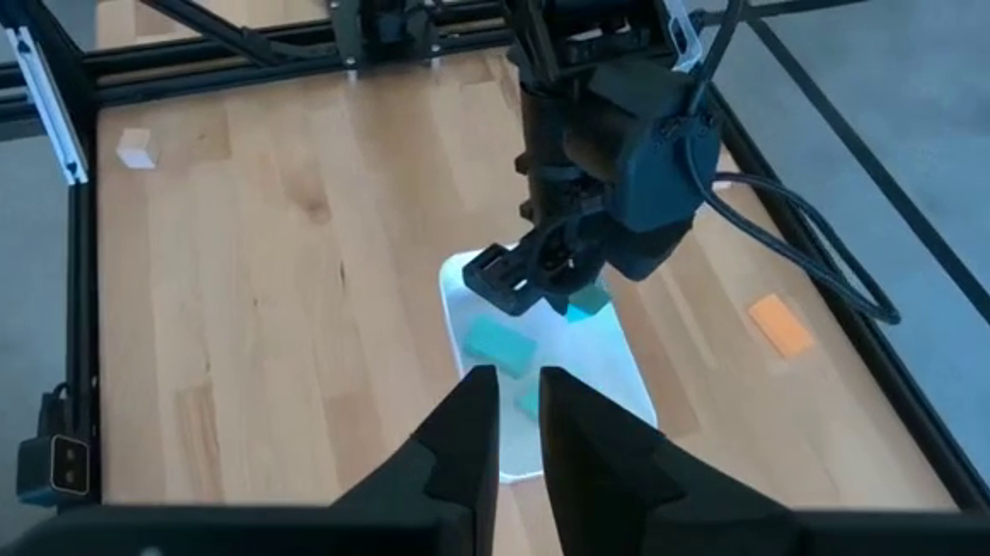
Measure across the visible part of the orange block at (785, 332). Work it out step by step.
Real span ≈ 6.5 cm
Endpoints: (758, 300), (801, 351)
Span in pixels = √((801 - 758)² + (351 - 300)²) = 67 px
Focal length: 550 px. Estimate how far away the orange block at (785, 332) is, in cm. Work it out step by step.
Distance from the camera = focal length · real span / span in pixels = 550 · 6.5 / 67 = 53.4 cm
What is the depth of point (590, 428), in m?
0.08
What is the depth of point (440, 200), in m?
0.62
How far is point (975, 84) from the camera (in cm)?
212.0
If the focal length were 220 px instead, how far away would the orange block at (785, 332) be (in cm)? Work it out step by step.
Distance from the camera = focal length · real span / span in pixels = 220 · 6.5 / 67 = 21.3 cm
